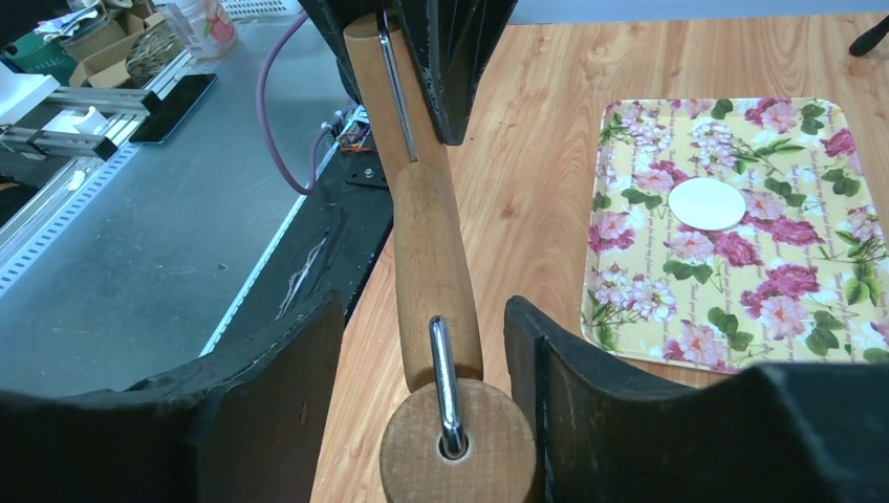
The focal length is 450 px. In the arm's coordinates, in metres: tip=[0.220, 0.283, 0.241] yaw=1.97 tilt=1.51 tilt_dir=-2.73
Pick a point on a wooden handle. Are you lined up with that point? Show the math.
Wooden handle: at (433, 285)
Where the gripper would land, going straight down: (421, 303)
Offset right in the picture: about 0.009 m
Offset up in the picture: about -0.007 m (measured parallel to the ground, though from here the point appears above the landing spot)
Picture right, in the arm's axes = (cos(yaw), sin(yaw)) = (cos(1.97), sin(1.97)) = (-0.389, 0.921)
Picture up, in the arm's axes = (-sin(yaw), cos(yaw)) = (-0.921, -0.389)
Move = offset right * picture right + offset up * picture up = 0.009 * (-0.389, 0.921) + (-0.007) * (-0.921, -0.389) = (0.003, 0.011) m
New position = tip + move = (0.220, 0.283) + (0.003, 0.011) = (0.223, 0.294) m
Distance to move = sqrt(0.003^2 + 0.011^2) = 0.011 m
Lined up (within 0.02 m)? 0.011 < 0.02, so yes
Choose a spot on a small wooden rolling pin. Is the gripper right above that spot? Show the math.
Small wooden rolling pin: at (485, 471)
Where the gripper would land, going straight down: (421, 303)
Offset right in the picture: about 0.022 m
Offset up in the picture: about -0.057 m
Picture right, in the arm's axes = (cos(yaw), sin(yaw)) = (cos(1.97), sin(1.97)) = (-0.389, 0.921)
Picture up, in the arm's axes = (-sin(yaw), cos(yaw)) = (-0.921, -0.389)
Move = offset right * picture right + offset up * picture up = 0.022 * (-0.389, 0.921) + (-0.057) * (-0.921, -0.389) = (0.044, 0.042) m
New position = tip + move = (0.220, 0.283) + (0.044, 0.042) = (0.264, 0.325) m
Distance to move = sqrt(0.044^2 + 0.042^2) = 0.061 m
Lined up (within 0.02 m)? 0.061 >= 0.02, so no
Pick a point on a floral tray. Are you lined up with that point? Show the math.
Floral tray: at (742, 296)
Where the gripper would land, going straight down: (421, 303)
Offset right in the picture: about 0.209 m
Offset up in the picture: about 0.105 m
Picture right, in the arm's axes = (cos(yaw), sin(yaw)) = (cos(1.97), sin(1.97)) = (-0.389, 0.921)
Picture up, in the arm's axes = (-sin(yaw), cos(yaw)) = (-0.921, -0.389)
Move = offset right * picture right + offset up * picture up = 0.209 * (-0.389, 0.921) + 0.105 * (-0.921, -0.389) = (-0.178, 0.152) m
New position = tip + move = (0.220, 0.283) + (-0.178, 0.152) = (0.042, 0.435) m
Distance to move = sqrt((-0.178)^2 + 0.152^2) = 0.234 m
Lined up (within 0.02 m)? 0.234 >= 0.02, so no
